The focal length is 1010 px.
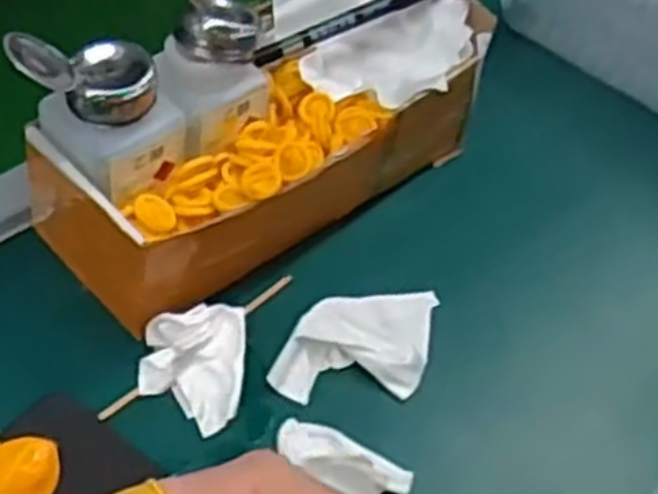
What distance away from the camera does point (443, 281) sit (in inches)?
21.21

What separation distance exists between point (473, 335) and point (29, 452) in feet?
1.02

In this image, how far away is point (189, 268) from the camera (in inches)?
18.00

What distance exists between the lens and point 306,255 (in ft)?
1.71

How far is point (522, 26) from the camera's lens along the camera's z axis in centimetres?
66.7

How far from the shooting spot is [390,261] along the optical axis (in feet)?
1.76

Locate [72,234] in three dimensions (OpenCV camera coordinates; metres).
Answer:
(-0.124, -0.006, 0.482)

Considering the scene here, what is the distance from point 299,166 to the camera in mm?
469

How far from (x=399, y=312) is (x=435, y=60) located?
0.14m

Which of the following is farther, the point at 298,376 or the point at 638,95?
the point at 638,95

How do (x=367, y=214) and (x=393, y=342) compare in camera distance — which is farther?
(x=367, y=214)

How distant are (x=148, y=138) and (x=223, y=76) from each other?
0.05 m

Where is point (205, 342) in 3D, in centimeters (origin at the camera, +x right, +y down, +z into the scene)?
(-5.6, 4.3, 45.9)

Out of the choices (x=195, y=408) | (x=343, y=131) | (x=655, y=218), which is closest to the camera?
(x=195, y=408)

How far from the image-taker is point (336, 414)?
0.47m

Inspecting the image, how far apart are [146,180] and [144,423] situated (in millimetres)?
109

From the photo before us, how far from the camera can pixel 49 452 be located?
24.7cm

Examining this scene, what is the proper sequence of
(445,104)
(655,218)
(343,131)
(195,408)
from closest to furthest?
1. (195,408)
2. (343,131)
3. (445,104)
4. (655,218)

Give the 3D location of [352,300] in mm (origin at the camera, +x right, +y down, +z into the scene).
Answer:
(11, 26, 500)

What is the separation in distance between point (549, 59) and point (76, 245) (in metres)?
0.34

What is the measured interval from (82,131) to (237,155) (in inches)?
3.07

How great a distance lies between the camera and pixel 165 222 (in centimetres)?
44.9

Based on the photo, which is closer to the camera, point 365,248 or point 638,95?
point 365,248
